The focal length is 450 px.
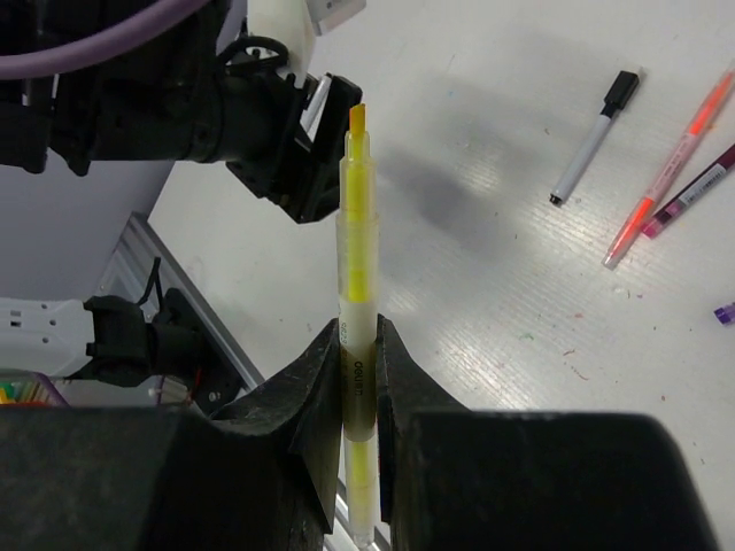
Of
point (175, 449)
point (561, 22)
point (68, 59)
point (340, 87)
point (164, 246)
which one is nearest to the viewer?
point (175, 449)

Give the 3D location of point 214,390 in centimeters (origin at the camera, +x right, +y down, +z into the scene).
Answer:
(-19.1, 13.9, 53.1)

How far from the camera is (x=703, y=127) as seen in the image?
0.295m

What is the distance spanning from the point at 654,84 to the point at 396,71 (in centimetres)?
23.7

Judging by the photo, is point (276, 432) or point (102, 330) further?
point (102, 330)

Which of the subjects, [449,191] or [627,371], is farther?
[449,191]

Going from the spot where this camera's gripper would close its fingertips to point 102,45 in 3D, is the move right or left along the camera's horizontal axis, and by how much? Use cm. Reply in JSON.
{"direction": "left", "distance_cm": 8.8}

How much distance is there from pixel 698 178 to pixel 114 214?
759 millimetres

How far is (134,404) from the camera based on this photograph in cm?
65.0

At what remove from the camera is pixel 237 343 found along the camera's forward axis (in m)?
0.538

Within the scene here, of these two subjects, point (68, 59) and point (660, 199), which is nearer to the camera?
point (68, 59)

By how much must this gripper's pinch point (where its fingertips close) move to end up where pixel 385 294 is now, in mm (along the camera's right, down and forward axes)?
(14, 2, 277)

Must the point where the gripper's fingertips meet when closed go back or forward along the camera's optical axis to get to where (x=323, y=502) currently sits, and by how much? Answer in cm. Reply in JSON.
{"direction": "back", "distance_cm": 6.3}

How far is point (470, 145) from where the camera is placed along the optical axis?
0.398 meters

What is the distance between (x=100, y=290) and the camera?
757 mm

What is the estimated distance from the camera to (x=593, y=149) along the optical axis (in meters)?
0.334

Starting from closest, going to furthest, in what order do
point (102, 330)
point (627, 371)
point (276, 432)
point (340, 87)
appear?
1. point (276, 432)
2. point (340, 87)
3. point (627, 371)
4. point (102, 330)

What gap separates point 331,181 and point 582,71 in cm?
21.6

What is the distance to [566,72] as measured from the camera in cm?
35.7

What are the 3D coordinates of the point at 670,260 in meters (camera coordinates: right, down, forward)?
(0.196, -0.009, 0.298)

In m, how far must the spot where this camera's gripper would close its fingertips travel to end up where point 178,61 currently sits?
0.155

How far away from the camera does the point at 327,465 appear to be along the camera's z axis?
0.311ft

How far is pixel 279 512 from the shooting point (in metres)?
0.061

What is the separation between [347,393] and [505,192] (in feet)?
0.955

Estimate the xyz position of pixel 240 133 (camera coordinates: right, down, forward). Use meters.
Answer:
(-0.082, -0.085, 0.273)

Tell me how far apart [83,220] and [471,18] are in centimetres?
62.5

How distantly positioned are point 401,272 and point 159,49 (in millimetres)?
270
